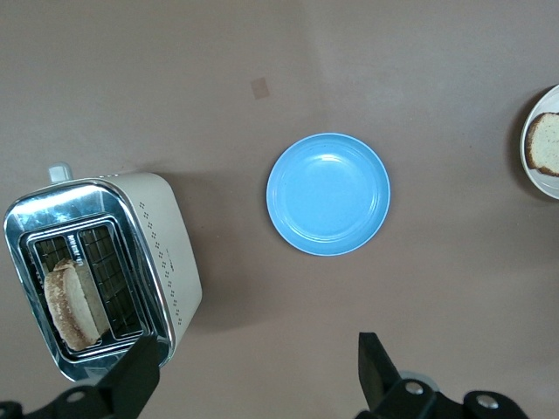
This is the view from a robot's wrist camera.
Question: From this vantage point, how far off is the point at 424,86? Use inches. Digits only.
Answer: 21.3

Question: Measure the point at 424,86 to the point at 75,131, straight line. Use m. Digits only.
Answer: 0.568

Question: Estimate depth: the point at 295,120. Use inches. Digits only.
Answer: 21.5

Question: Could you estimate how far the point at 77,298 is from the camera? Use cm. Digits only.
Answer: 37.3

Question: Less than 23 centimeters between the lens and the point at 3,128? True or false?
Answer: false

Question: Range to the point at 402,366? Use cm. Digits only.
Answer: 62.2

